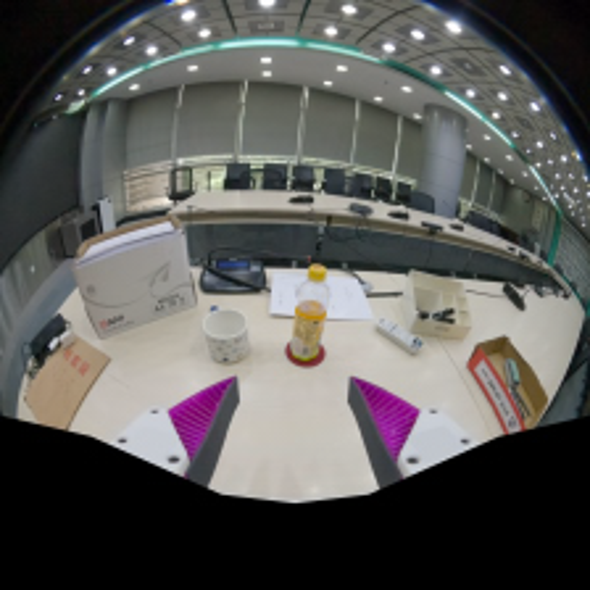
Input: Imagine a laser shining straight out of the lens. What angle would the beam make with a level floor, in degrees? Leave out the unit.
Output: 34
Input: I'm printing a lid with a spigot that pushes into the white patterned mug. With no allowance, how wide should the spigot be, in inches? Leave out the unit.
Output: 3.4
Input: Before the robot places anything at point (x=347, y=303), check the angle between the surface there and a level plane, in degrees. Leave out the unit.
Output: 2
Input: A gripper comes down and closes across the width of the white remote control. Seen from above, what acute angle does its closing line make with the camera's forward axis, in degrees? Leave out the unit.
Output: 49
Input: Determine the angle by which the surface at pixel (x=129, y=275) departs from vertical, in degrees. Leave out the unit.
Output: 0
